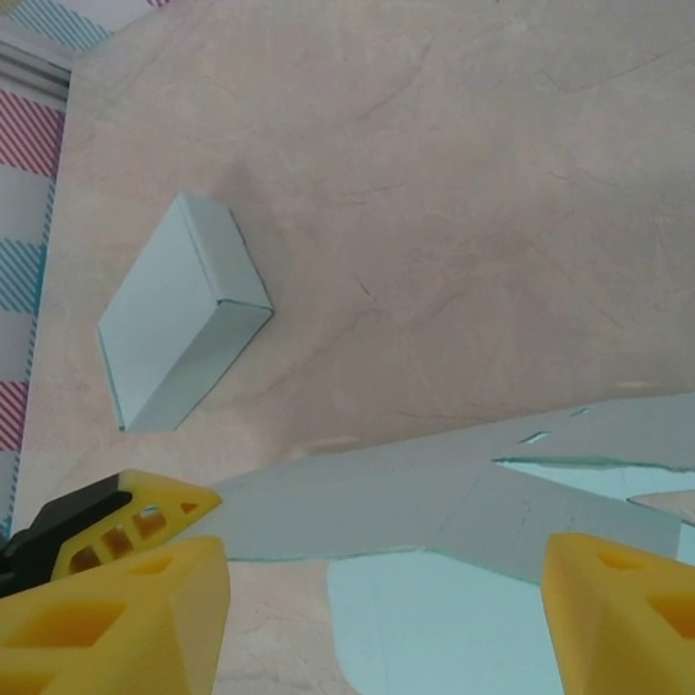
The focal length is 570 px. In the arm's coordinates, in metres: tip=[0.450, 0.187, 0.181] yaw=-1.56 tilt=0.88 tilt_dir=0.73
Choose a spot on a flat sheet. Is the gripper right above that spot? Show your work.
Flat sheet: pixel (482, 630)
Where the gripper would land: (591, 507)
Gap right in the picture ≈ -0.079 m
Gap up in the picture ≈ -0.067 m
Picture right, in the arm's axes = (cos(yaw), sin(yaw)) = (cos(-1.56), sin(-1.56)) = (0.011, -1.000)
Picture up, in the arm's axes = (-sin(yaw), cos(yaw)) = (1.000, 0.011)
Move = gap right × picture right + gap up × picture up = -0.079 × (0.011, -1.000) + (-0.067) × (1.000, 0.011) = (-0.068, 0.078) m
New position = tip + move = (0.450, 0.187) + (-0.068, 0.078) = (0.382, 0.265) m
Length of the move = √((-0.068)² + 0.078²) = 0.103 m
Lined up (within 0.02 m)? 0.103 ≥ 0.02, so no
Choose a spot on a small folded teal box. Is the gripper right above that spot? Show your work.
Small folded teal box: pixel (183, 312)
Where the gripper would land: (591, 507)
Gap right in the picture ≈ -0.271 m
Gap up in the picture ≈ 0.108 m
Picture right, in the arm's axes = (cos(yaw), sin(yaw)) = (cos(-1.56), sin(-1.56)) = (0.011, -1.000)
Picture up, in the arm's axes = (-sin(yaw), cos(yaw)) = (1.000, 0.011)
Move = gap right × picture right + gap up × picture up = -0.271 × (0.011, -1.000) + 0.108 × (1.000, 0.011) = (0.105, 0.272) m
New position = tip + move = (0.450, 0.187) + (0.105, 0.272) = (0.555, 0.459) m
Length of the move = √(0.105² + 0.272²) = 0.292 m
Lined up (within 0.02 m)? 0.292 ≥ 0.02, so no
